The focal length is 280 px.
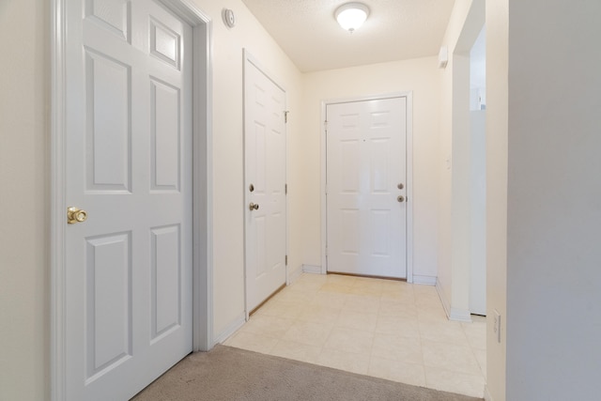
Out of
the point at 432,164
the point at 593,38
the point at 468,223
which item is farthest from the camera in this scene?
the point at 432,164

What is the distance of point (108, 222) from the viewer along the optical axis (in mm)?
1229

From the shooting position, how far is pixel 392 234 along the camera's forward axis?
3178 mm

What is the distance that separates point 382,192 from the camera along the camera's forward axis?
320cm

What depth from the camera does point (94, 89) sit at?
45.9 inches

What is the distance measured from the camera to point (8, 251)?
904 mm

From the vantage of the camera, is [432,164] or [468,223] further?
[432,164]

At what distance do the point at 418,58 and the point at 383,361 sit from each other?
9.58 feet

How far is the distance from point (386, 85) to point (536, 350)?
2.79 meters

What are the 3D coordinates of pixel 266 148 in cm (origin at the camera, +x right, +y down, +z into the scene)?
(-31, -47, 256)

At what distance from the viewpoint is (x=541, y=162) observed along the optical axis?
102 centimetres

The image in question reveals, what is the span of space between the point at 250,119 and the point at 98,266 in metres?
1.49

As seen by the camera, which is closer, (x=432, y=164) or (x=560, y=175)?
(x=560, y=175)

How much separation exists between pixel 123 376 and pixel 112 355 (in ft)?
0.43

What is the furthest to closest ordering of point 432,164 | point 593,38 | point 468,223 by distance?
point 432,164 → point 468,223 → point 593,38

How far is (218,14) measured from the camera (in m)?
1.85

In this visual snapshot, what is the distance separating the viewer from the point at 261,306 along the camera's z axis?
2447 mm

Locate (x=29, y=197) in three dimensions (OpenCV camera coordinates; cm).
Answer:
(-91, -1, 95)

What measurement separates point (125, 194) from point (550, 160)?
5.71 feet

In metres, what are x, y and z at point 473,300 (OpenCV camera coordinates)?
(1.38, 0.80, 2.24)

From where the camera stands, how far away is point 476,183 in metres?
2.19

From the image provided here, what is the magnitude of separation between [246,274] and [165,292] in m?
0.72
